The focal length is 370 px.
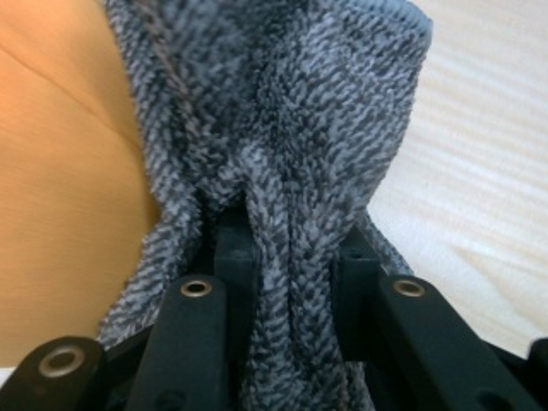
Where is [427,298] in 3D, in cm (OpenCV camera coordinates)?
(2.7, 1.7, 6.9)

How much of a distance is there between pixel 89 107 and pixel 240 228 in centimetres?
4.8

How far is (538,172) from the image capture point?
0.670ft

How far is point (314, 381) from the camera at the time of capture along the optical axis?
7.6cm

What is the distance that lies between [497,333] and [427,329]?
0.451 ft

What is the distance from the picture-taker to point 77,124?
0.087m

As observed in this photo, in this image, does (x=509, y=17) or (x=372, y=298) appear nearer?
(x=372, y=298)

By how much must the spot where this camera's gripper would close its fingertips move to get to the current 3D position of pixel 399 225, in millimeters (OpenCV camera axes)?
(59, 3, 69)

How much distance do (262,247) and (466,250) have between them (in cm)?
14.2

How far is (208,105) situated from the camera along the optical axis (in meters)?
0.073

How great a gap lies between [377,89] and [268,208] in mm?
33

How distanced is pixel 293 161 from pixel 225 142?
0.049 feet

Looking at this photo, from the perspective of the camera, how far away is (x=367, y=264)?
2.90 inches

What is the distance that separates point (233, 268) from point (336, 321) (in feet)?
0.077

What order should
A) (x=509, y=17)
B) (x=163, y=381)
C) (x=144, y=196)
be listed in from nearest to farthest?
(x=163, y=381) < (x=144, y=196) < (x=509, y=17)

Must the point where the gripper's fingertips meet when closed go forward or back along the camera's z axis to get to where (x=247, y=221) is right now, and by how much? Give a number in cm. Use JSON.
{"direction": "back", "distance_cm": 2.9}

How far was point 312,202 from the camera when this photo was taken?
0.249 ft

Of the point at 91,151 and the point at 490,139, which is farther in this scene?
the point at 490,139

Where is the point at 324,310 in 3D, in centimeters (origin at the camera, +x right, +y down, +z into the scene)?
(1.0, 2.1, 7.5)

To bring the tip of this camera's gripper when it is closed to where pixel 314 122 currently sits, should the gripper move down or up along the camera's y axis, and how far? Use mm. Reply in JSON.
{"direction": "up", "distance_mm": 23}

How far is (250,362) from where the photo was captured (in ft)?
0.245

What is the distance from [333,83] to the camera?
0.242 feet

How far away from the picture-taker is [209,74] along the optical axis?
0.070 meters

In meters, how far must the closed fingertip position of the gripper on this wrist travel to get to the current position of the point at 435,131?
0.134

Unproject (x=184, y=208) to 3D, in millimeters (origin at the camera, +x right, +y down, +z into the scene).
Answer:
(-20, 1, 82)

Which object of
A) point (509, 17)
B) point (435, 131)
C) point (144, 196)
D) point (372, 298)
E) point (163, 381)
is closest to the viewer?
point (163, 381)
